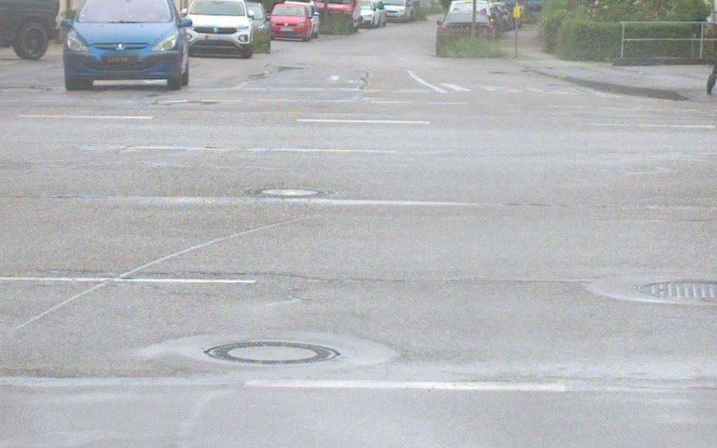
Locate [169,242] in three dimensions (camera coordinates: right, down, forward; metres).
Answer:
(-1.29, 0.12, 17.90)

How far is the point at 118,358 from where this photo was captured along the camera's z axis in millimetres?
13399

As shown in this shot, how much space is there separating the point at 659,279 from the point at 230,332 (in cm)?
330

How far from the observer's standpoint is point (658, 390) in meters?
12.5

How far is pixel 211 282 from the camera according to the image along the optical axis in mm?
16090

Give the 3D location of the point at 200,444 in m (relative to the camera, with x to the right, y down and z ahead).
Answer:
(-0.66, 0.91, 11.01)

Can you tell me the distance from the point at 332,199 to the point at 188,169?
2272mm

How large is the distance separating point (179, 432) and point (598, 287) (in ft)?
17.2

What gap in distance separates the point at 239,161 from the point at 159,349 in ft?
32.8

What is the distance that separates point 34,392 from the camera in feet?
40.8

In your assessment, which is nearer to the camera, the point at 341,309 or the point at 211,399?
the point at 211,399

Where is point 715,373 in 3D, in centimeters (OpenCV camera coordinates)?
(179, 74, 1315)

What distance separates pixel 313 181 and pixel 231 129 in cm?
505

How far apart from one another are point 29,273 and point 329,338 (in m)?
2.88

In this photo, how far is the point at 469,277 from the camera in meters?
16.4

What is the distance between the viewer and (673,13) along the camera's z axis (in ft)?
247

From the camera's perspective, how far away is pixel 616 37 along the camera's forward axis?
2964 inches

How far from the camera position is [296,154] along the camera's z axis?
24559 mm

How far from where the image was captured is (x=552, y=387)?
12.6 m
